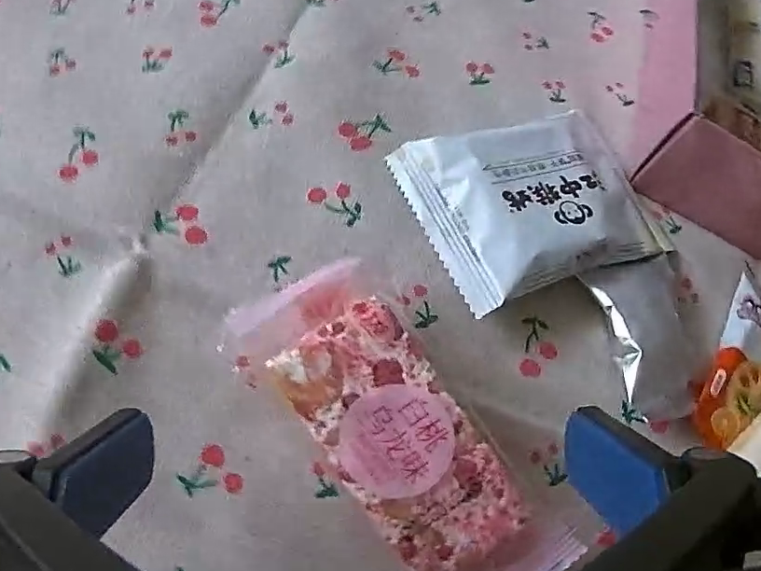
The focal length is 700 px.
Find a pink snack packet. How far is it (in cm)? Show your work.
Pixel: (435, 485)
Edges: (343, 486), (453, 398)
Size in the image = sqrt((453 - 343)^2 + (486 - 398)^2) = 141 px
Physical size: about 3.2 cm
Depth = focal length * physical size / size in the image = 700 * 3.2 / 141 = 15.9 cm
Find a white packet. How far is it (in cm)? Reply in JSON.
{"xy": [517, 207], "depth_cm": 19.7}
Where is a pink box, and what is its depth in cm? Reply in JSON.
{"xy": [683, 161], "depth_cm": 20.9}
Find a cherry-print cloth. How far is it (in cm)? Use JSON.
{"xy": [118, 85], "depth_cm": 21.1}
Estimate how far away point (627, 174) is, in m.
0.23
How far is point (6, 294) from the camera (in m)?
0.17
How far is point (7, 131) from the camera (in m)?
0.20
